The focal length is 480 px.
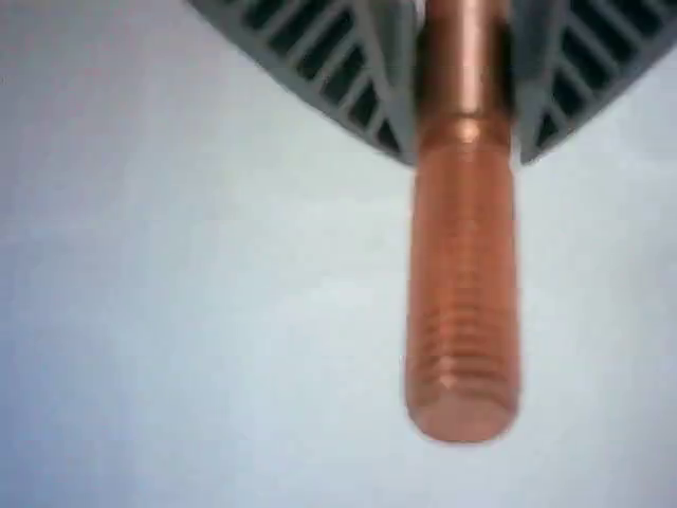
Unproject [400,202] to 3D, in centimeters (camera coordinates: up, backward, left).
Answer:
(1.6, -17.4, -2.7)

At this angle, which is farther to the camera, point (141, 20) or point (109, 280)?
point (109, 280)

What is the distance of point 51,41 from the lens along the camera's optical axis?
0.139 meters

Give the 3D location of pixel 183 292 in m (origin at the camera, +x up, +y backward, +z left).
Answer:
(-0.018, -0.195, 0.058)

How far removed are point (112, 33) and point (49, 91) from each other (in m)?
0.029

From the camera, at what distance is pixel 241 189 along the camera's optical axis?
0.556ft

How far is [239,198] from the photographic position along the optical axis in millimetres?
171

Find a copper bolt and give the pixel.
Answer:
(463,296)

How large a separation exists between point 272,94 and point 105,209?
0.074 m

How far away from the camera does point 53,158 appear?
161 mm

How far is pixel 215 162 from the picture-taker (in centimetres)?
16.3

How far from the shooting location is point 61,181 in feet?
0.543

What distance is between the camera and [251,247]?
18.3 centimetres

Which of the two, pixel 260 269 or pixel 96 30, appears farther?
pixel 260 269

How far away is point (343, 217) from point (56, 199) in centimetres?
10.1

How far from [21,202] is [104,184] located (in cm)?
3.1

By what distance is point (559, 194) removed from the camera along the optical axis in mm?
173
